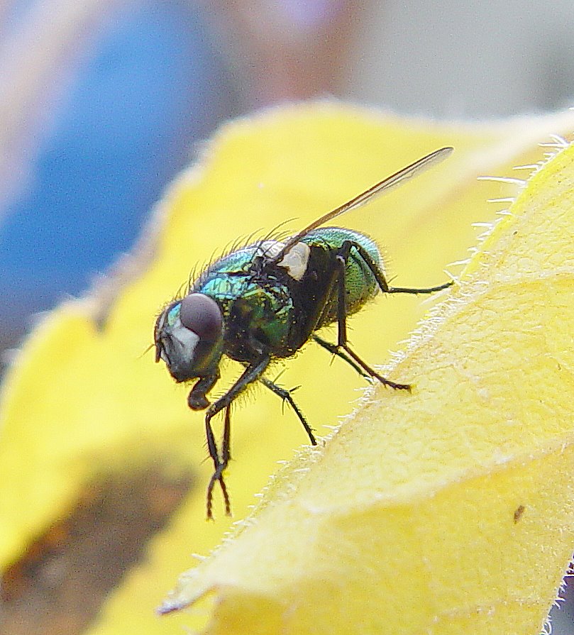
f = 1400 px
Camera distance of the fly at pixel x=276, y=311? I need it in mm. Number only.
43
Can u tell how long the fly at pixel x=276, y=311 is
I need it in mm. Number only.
11
